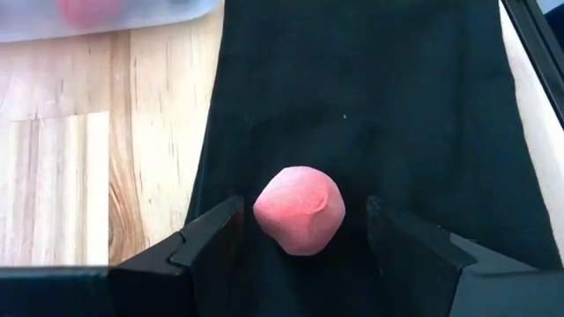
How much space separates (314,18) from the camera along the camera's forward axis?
14.6 cm

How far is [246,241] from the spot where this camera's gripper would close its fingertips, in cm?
3.0

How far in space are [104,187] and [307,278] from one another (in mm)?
96

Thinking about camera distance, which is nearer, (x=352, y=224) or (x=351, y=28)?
(x=352, y=224)

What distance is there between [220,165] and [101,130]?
0.060 meters

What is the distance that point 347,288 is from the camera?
11.3cm

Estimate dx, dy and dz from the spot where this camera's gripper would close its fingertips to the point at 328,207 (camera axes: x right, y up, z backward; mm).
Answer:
(6, 3, 9)

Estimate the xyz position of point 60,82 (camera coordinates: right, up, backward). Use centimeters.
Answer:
(-10.9, 3.9, -13.8)

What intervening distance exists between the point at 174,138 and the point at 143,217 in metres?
0.038

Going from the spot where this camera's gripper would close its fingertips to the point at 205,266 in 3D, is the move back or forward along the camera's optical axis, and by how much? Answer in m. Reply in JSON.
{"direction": "back", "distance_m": 0.044}

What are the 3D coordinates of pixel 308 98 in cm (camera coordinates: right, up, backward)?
(1.2, 3.0, -13.7)

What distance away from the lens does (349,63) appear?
0.141 m

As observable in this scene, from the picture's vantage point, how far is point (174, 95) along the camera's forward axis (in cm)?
14.0

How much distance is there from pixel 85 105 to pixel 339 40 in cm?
12.9

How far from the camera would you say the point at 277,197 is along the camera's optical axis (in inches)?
3.99

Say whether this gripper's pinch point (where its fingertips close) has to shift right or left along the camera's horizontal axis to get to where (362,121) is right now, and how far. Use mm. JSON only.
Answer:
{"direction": "right", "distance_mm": 27}

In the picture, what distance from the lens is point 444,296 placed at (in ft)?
0.208

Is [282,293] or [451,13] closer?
[282,293]

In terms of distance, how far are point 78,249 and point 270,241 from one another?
0.080 m

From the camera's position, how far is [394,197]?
0.406 ft

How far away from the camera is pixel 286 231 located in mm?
100

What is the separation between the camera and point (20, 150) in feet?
0.418

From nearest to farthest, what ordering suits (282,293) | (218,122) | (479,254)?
(479,254) < (282,293) < (218,122)

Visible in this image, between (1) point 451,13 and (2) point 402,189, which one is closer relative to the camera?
(2) point 402,189

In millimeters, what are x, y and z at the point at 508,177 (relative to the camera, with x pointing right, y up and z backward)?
(101, -7, -127)

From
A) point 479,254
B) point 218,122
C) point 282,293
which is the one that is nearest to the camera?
point 479,254
